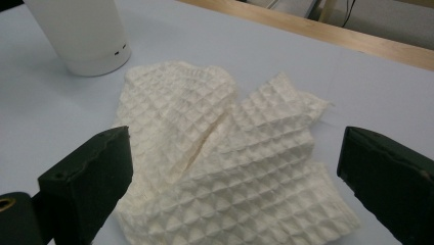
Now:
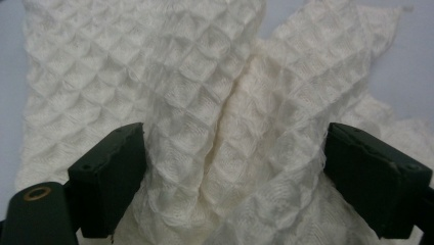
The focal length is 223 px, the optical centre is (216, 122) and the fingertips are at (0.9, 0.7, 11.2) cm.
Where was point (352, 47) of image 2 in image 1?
[290, 112]
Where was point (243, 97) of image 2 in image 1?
[216, 134]
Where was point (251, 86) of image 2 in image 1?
[222, 129]
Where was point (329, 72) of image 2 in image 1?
[266, 125]
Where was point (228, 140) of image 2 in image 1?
[202, 152]
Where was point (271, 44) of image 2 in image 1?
[239, 107]
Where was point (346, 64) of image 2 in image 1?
[282, 122]
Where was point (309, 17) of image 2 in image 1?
[262, 94]
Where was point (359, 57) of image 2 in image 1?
[293, 119]
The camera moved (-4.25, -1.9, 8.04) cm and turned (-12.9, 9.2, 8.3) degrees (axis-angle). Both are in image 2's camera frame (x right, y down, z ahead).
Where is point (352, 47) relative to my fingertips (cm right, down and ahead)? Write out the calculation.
In image 1: (290, 112)
Lens distortion: small
Corrected for the turn = (290, 112) rotated by (12.9, -9.2, -8.3) degrees = (248, 54)
Parallax in x = 248 - 352 = -104 px
Pixels from centre = 248 - 216 = 32 px
Depth = (focal length * move right - pixels from centre * move ahead) / parallax = (223 * (-4.25) - 32 * 8.04) / (-104) = (-947.75 - 257.28) / (-104) = -1205.03 / (-104) = 11.6 cm
Right of the camera = (x - centre x) * depth / focal length = (352 - 216) * 11.6 / 223 = 7.1 cm
Down from the camera = (y - centre y) * depth / focal length = (47 - 122) * 11.6 / 223 = -3.9 cm
From the fingertips = (right, down, depth) - fingertips = (7.1, -3.9, 11.6) - (0.9, 0.7, 11.2) = (6.2, -4.6, 0.4) cm
If I closed now, would that point be between the fingertips? no
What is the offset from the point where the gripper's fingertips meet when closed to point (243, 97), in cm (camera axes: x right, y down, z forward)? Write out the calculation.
In image 1: (216, 134)
Lens distortion: small
Corrected for the turn = (216, 134) rotated by (12.9, -9.2, -8.3) degrees = (178, 86)
Parallax in x = 178 - 243 = -65 px
Pixels from centre = 178 - 216 = -38 px
Depth = (focal length * move right - pixels from centre * move ahead) / parallax = (223 * (-4.25) - (-38) * 8.04) / (-65) = (-947.75 - (-305.52)) / (-65) = -642.23 / (-65) = 9.9 cm
Right of the camera = (x - centre x) * depth / focal length = (243 - 216) * 9.9 / 223 = 1.2 cm
Down from the camera = (y - centre y) * depth / focal length = (97 - 122) * 9.9 / 223 = -1.1 cm
From the fingertips = (right, down, depth) - fingertips = (1.2, -1.1, 9.9) - (0.9, 0.7, 11.2) = (0.3, -1.8, -1.3) cm
If I closed now, would that point be between the fingertips? no
